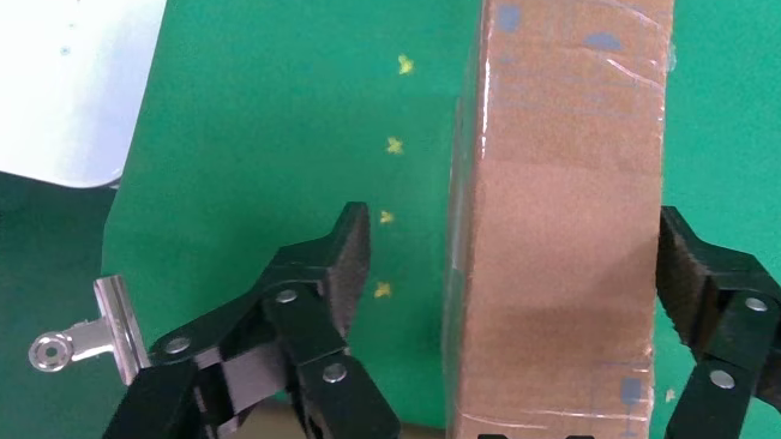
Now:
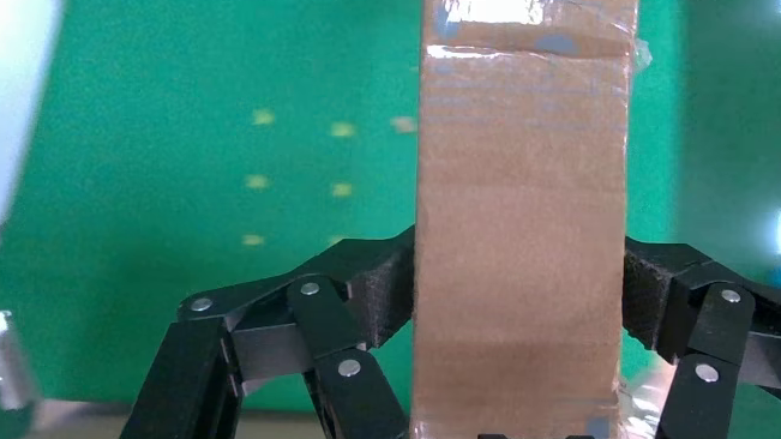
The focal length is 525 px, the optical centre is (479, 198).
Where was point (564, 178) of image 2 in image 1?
moved
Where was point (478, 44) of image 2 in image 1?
moved
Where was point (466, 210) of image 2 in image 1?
moved
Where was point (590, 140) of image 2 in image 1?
moved
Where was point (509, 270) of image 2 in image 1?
moved
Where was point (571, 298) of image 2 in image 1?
moved
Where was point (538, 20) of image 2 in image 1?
moved
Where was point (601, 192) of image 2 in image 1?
moved
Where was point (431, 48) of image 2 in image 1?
moved
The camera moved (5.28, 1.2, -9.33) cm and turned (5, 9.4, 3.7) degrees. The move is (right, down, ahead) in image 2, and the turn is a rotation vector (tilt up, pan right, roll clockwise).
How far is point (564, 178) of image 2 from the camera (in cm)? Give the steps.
In image 1: it moved, so can't triangulate
Depth by eye ~ 12.8 cm
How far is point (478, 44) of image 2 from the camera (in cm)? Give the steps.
In image 1: it moved, so can't triangulate
Depth by eye ~ 12.5 cm
